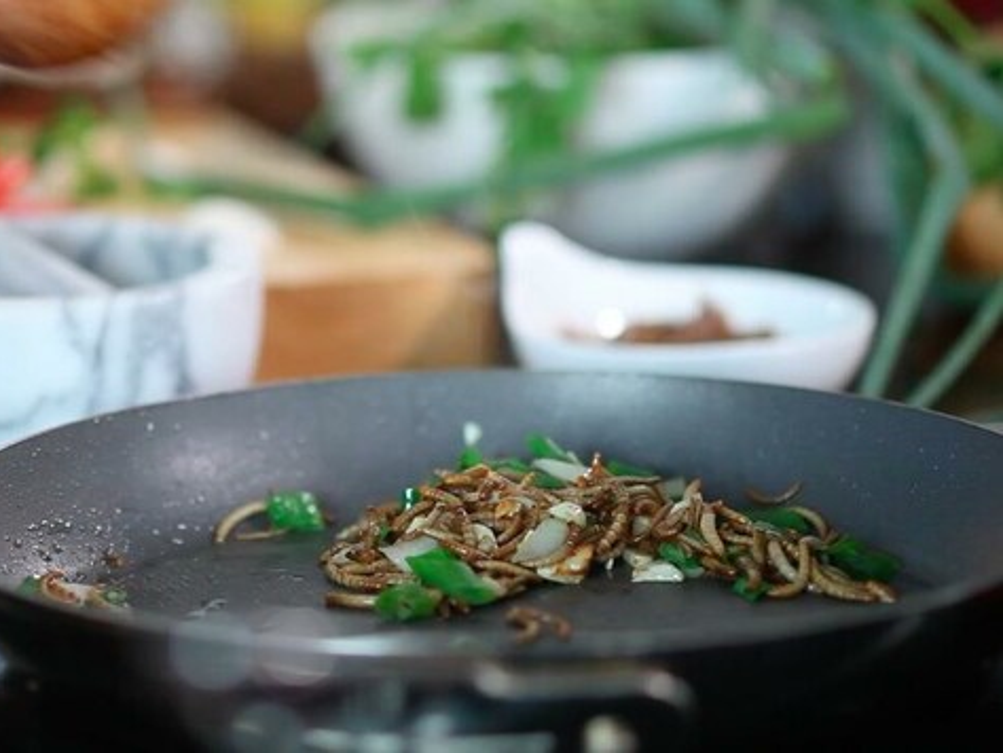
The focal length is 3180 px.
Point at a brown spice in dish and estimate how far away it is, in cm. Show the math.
Pixel: (690, 328)
Edges: (614, 339), (769, 331)
Apparent size = sqrt((769 - 614)^2 + (339 - 331)^2) = 155 px
Physical size: about 4.9 cm
Depth = focal length * physical size / apparent size = 3180 * 4.9 / 155 = 100.5 cm
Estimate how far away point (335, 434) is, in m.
0.860
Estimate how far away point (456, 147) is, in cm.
121.2
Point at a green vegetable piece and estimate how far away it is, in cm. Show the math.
Pixel: (451, 576)
Edges: (407, 557), (494, 599)
Apparent size = sqrt((494 - 407)^2 + (599 - 557)^2) = 97 px
Physical size: about 2.3 cm
Depth = focal length * physical size / apparent size = 3180 * 2.3 / 97 = 75.4 cm
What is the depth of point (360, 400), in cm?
86.3
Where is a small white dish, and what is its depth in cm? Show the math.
Pixel: (627, 290)
Edges: (500, 295), (868, 341)
Apparent size = sqrt((868 - 500)^2 + (341 - 295)^2) = 371 px
Physical size: about 12.1 cm
Depth = focal length * physical size / apparent size = 3180 * 12.1 / 371 = 103.7 cm
